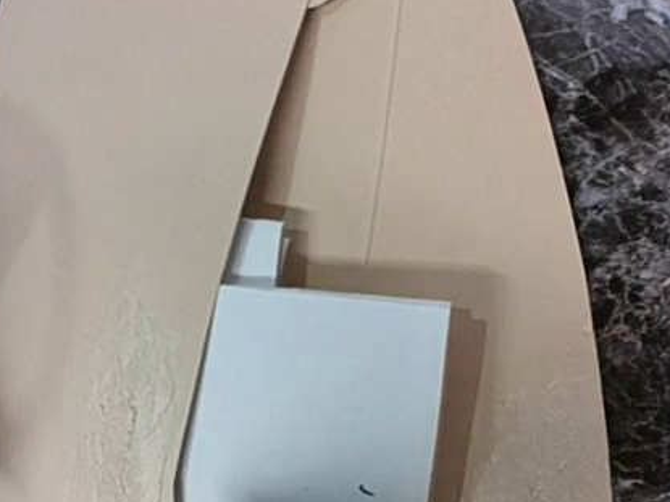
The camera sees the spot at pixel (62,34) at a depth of 119 millimeters.
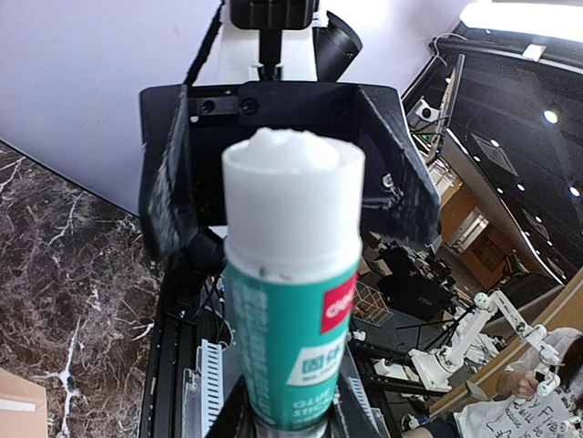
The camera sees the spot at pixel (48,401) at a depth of 256 millimeters.
